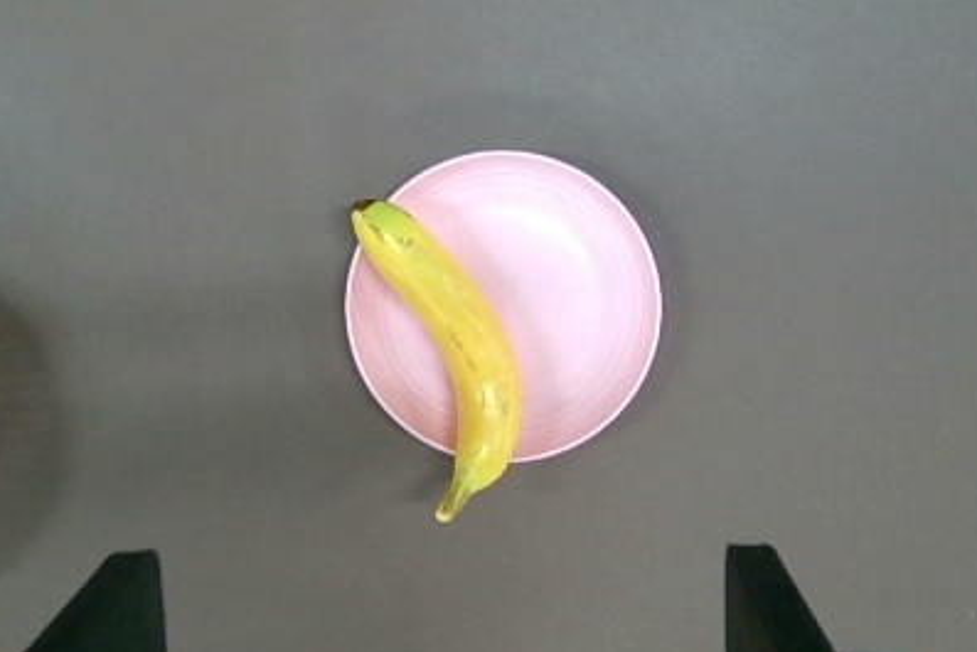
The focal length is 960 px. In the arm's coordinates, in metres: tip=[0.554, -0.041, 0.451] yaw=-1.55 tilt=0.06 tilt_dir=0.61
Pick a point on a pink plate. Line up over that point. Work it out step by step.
Pink plate: at (542, 237)
Spot straight below the gripper: (509, 266)
Gap right in the picture ≈ 0.021 m
Gap up in the picture ≈ 0.018 m
Picture right, in the arm's axes = (cos(yaw), sin(yaw)) = (cos(-1.55), sin(-1.55)) = (0.021, -1.000)
Picture up, in the arm's axes = (-sin(yaw), cos(yaw)) = (1.000, 0.021)
Move = gap right × picture right + gap up × picture up = 0.021 × (0.021, -1.000) + 0.018 × (1.000, 0.021) = (0.018, -0.021) m
Goal = tip + move = (0.554, -0.041) + (0.018, -0.021) = (0.572, -0.062) m
Distance to move = √(0.018² + (-0.021)²) = 0.028 m
Already lined up (within 0.02 m)? 0.028 ≥ 0.02, so no
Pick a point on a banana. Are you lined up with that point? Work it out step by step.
Banana: at (399, 249)
Spot straight below the gripper: (509, 266)
Gap right in the picture ≈ -0.063 m
Gap up in the picture ≈ 0.016 m
Picture right, in the arm's axes = (cos(yaw), sin(yaw)) = (cos(-1.55), sin(-1.55)) = (0.021, -1.000)
Picture up, in the arm's axes = (-sin(yaw), cos(yaw)) = (1.000, 0.021)
Move = gap right × picture right + gap up × picture up = -0.063 × (0.021, -1.000) + 0.016 × (1.000, 0.021) = (0.015, 0.063) m
Goal = tip + move = (0.554, -0.041) + (0.015, 0.063) = (0.569, 0.022) m
Distance to move = √(0.015² + 0.063²) = 0.065 m
Lined up (within 0.02 m)? 0.065 ≥ 0.02, so no
